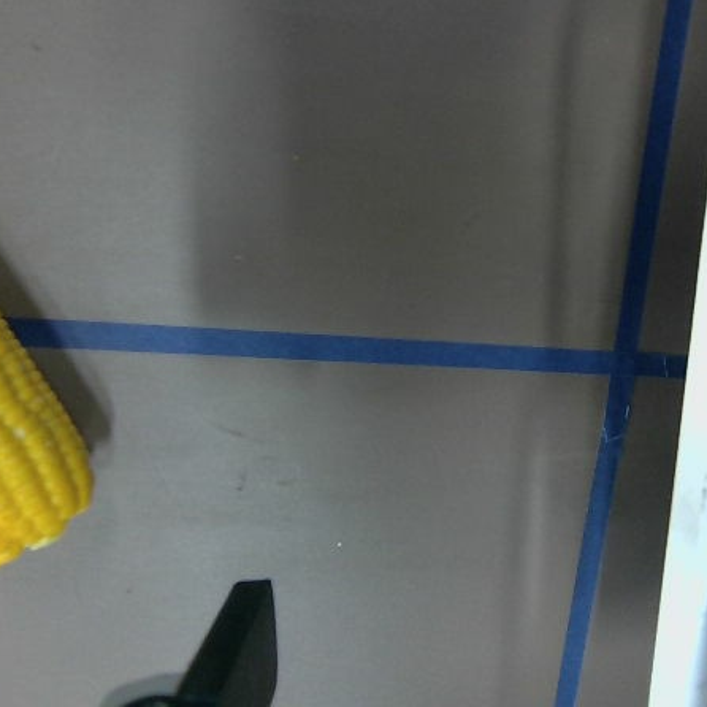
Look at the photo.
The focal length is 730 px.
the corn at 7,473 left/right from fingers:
15.0 centimetres left
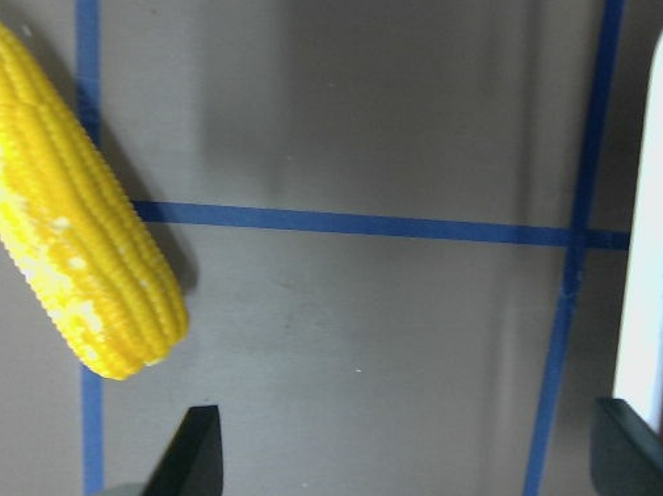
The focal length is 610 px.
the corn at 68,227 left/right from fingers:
12.8 centimetres left
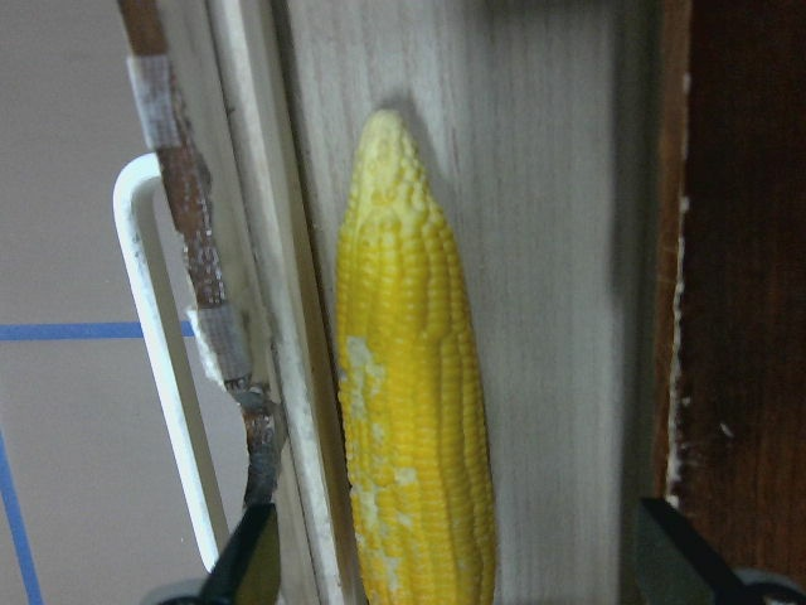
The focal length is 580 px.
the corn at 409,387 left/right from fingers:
1.2 centimetres left
